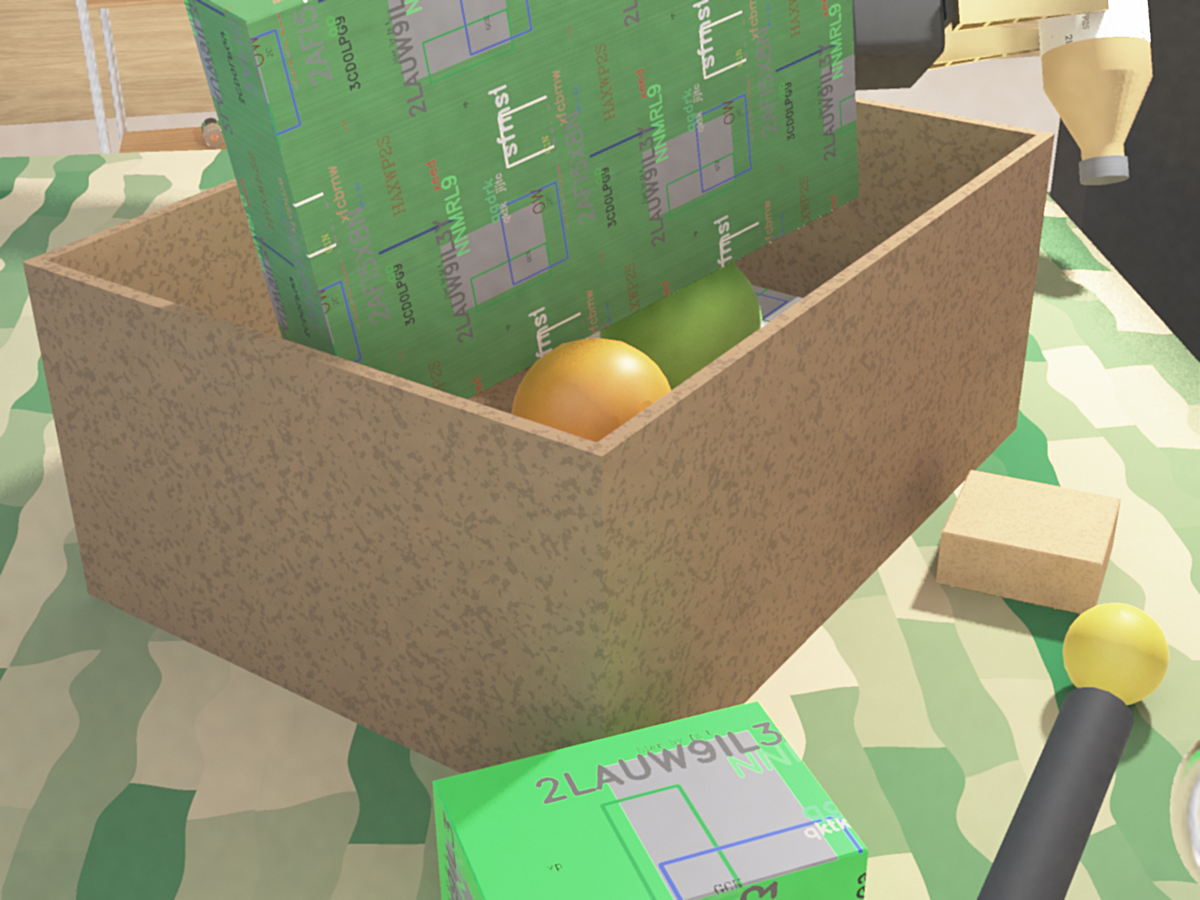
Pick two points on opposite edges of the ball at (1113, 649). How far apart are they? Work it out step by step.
Actual size ≈ 4.1 cm
Edge pixels: (1067, 634), (1166, 668)
Size in pixels = √((1166 − 1067)² + (668 − 634)²) = 105 px
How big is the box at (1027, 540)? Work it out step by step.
Actual size ≈ 7.4 cm
Edge pixels: (946, 523), (1109, 558)
Size in pixels = √((1109 − 946)² + (558 − 523)²) = 167 px
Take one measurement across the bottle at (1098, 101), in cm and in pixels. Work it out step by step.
Actual size ≈ 10.6 cm
Edge pixels: (1092, 13), (1105, 183)
Size in pixels = √((1105 − 1092)² + (183 − 13)²) = 170 px
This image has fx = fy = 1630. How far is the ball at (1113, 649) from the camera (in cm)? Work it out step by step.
Depth = focal length × actual size / size in pixels = 1630 × 4.1 / 105 = 63.6 cm
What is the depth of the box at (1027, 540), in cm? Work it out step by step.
Depth = focal length × actual size / size in pixels = 1630 × 7.4 / 167 = 72.2 cm
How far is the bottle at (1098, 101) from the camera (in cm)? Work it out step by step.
Depth = focal length × actual size / size in pixels = 1630 × 10.6 / 170 = 101.6 cm
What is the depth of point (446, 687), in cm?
64.3
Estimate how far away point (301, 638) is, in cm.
68.8
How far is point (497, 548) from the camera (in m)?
0.591
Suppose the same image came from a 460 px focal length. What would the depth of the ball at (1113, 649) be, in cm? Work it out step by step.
Depth = focal length × actual size / size in pixels = 460 × 4.1 / 105 = 18.0 cm
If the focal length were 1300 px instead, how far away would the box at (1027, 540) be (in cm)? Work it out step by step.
Depth = focal length × actual size / size in pixels = 1300 × 7.4 / 167 = 57.6 cm
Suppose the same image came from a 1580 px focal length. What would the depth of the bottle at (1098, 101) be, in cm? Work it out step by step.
Depth = focal length × actual size / size in pixels = 1580 × 10.6 / 170 = 98.5 cm
